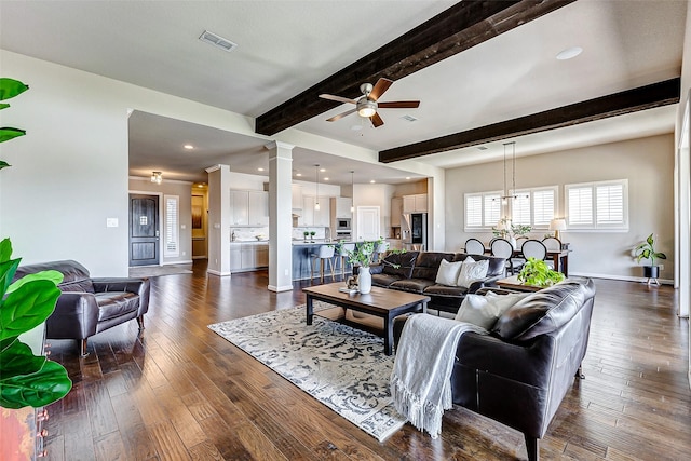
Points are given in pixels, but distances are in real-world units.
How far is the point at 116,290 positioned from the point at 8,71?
104 inches

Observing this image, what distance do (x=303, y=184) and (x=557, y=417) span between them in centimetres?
958

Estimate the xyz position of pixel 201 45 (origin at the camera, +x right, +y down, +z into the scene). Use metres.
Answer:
(-1.49, -1.91, 3.32)

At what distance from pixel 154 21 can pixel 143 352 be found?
123 inches

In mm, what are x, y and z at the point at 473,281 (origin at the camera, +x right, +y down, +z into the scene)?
(1663, 660, 4176)

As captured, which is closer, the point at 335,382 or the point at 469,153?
the point at 335,382

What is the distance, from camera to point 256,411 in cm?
216

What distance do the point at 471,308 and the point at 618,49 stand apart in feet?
11.3

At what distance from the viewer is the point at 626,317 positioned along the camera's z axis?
13.9 feet

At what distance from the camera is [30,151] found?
3580mm

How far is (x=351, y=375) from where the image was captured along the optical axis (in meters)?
2.64

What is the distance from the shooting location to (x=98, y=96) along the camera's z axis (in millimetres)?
4012

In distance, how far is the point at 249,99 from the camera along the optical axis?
187 inches

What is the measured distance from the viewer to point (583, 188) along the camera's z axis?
7.61m

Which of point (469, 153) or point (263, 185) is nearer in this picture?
point (469, 153)

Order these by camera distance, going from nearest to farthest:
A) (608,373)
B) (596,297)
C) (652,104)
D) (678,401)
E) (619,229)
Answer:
(678,401)
(608,373)
(652,104)
(596,297)
(619,229)

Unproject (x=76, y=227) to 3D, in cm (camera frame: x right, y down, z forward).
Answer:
(-325, -4, 388)

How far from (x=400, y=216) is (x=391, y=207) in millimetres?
518

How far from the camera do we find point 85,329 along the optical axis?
2.98 metres

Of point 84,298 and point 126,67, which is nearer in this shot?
point 84,298

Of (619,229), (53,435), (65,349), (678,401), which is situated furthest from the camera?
(619,229)

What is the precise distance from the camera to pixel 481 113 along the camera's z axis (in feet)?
17.5

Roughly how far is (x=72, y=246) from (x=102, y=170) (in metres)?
1.00
